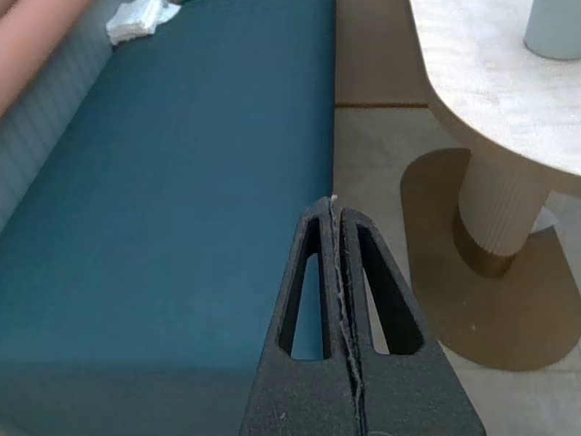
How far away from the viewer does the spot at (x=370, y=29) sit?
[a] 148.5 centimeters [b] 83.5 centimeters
a
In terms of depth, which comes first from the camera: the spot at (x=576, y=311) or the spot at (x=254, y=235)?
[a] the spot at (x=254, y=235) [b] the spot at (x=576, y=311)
a
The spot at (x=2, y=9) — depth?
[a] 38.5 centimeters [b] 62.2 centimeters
b
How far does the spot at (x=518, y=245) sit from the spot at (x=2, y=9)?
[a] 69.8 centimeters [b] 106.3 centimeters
b
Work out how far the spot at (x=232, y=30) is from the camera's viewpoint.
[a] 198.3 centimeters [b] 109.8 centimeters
b
